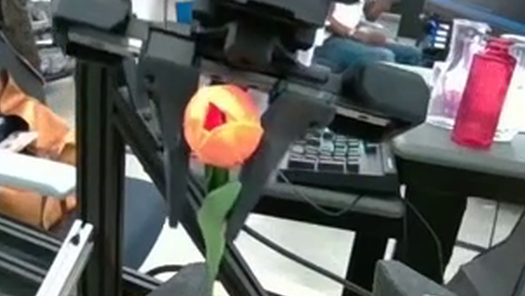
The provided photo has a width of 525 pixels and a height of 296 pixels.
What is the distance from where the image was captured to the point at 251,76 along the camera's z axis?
0.289m

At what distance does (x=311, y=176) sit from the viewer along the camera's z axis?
2.700 ft

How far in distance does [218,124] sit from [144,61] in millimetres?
47

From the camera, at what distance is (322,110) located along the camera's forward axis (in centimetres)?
28.0

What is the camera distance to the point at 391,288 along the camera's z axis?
0.101m

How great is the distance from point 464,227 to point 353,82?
589 millimetres

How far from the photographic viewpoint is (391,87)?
0.286 metres

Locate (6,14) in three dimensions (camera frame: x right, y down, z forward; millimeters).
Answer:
(-633, -326, 1379)

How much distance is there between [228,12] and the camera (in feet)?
0.885

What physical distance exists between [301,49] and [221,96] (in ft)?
0.176

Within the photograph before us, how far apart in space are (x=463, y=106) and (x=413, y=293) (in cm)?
70.5

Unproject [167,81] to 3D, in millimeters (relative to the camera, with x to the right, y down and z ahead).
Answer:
(-45, -31, 269)

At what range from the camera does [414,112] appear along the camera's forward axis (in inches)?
11.36

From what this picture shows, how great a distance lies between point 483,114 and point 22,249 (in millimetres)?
599

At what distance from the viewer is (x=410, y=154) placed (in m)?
0.740

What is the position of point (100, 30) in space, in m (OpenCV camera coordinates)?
(-0.078, -0.056, 0.269)

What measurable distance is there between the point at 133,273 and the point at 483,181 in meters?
0.447

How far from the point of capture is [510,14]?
2.890 feet
